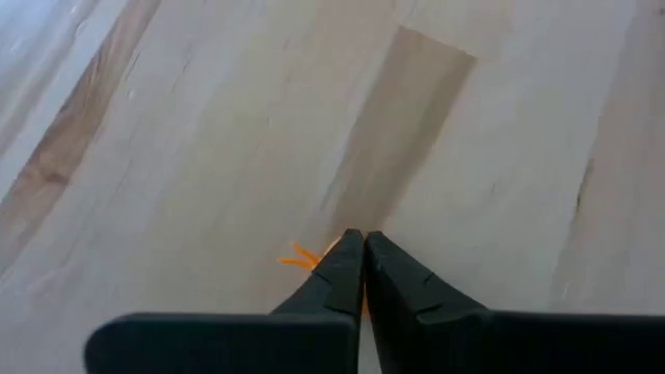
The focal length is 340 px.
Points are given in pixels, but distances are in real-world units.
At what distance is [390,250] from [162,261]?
6.4 centimetres

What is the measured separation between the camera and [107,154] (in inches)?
3.87

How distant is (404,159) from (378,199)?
0.049 feet

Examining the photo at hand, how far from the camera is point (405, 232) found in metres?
0.099

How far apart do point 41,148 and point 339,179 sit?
0.088 metres

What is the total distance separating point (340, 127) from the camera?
102mm

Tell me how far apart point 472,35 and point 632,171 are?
6.6cm

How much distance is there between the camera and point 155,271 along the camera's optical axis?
0.310ft

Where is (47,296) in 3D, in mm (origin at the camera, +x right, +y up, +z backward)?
(-80, -30, -92)

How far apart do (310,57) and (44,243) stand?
0.309ft

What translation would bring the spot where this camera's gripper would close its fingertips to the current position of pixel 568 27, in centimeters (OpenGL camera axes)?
(6.8, 7.3, -0.1)

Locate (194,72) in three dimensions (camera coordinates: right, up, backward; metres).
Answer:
(-0.043, 0.036, -0.103)

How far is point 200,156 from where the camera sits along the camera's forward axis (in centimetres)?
9.9

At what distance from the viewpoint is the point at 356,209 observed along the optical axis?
0.099 meters

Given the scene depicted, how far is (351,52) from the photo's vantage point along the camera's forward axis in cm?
10.6

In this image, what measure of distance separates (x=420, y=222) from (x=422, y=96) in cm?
3.9

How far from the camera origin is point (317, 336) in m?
0.035

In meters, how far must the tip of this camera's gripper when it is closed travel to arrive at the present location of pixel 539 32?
0.091

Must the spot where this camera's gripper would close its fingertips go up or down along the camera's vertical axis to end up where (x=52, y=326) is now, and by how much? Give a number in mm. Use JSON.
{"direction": "down", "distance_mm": 19}

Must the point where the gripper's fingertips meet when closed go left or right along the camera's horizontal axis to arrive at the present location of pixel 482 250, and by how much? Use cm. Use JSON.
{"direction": "right", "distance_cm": 3.4}

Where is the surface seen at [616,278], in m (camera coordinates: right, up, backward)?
(0.084, -0.027, -0.100)

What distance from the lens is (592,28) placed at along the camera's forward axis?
0.111 meters
